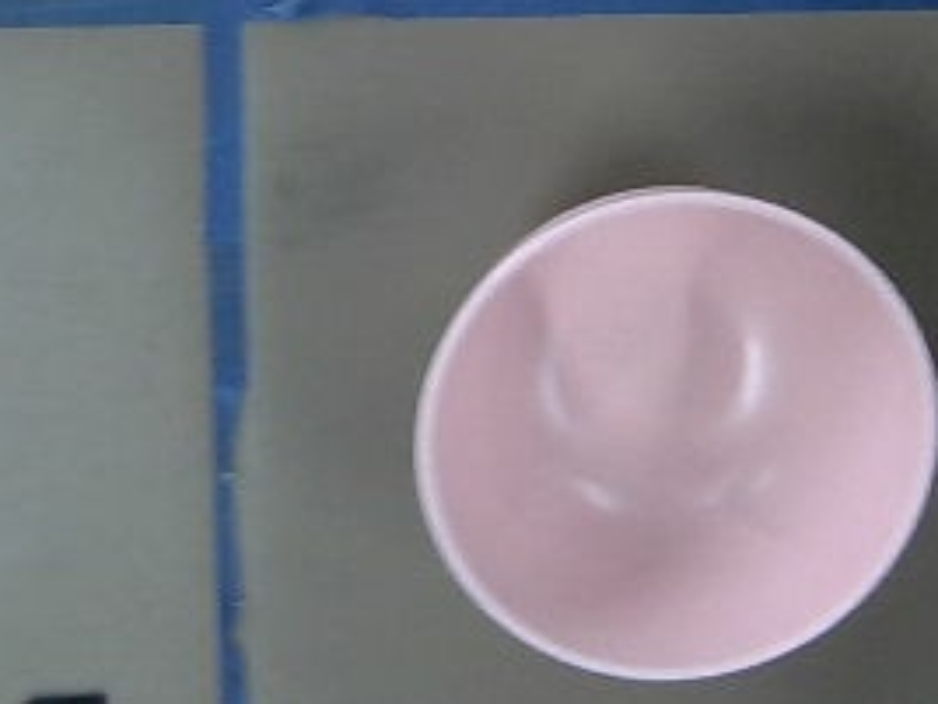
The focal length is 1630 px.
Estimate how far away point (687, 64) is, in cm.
41.2
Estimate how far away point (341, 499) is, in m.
0.436
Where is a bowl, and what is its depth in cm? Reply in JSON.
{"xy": [673, 422], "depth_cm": 43.0}
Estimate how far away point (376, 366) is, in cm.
42.8
